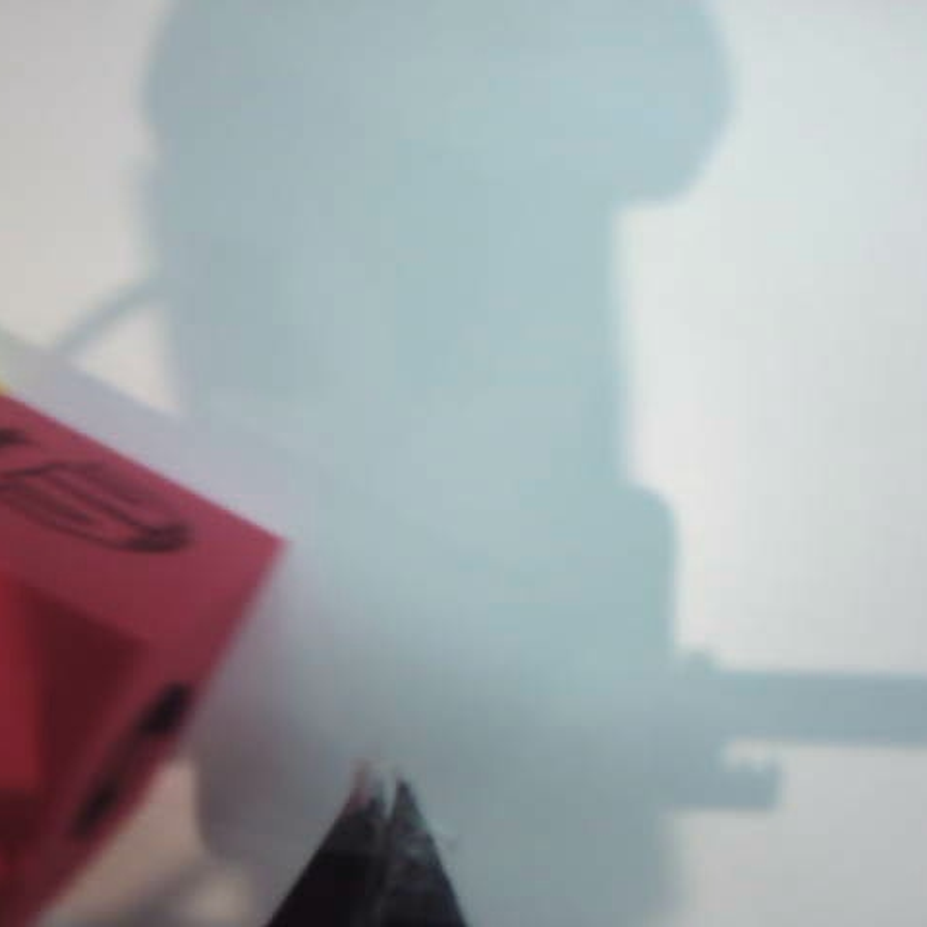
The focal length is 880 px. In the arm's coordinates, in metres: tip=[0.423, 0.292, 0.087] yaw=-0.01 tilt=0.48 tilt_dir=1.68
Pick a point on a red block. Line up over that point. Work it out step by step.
Red block: pixel (43, 599)
Where the gripper would land: (432, 675)
Offset right in the image ≈ -0.034 m
Offset up in the image ≈ 0.023 m
Image right, in the arm's axes = (cos(yaw), sin(yaw)) = (cos(-0.01), sin(-0.01)) = (1.000, -0.010)
Image up, in the arm's axes = (-sin(yaw), cos(yaw)) = (0.010, 1.000)
Move = offset right × image right + offset up × image up = -0.034 × (1.000, -0.010) + 0.023 × (0.010, 1.000) = (-0.034, 0.023) m
New position = tip + move = (0.423, 0.292) + (-0.034, 0.023) = (0.389, 0.315) m
Distance to move = √((-0.034)² + 0.023²) = 0.041 m
Already lined up (within 0.02 m)? 0.041 ≥ 0.02, so no
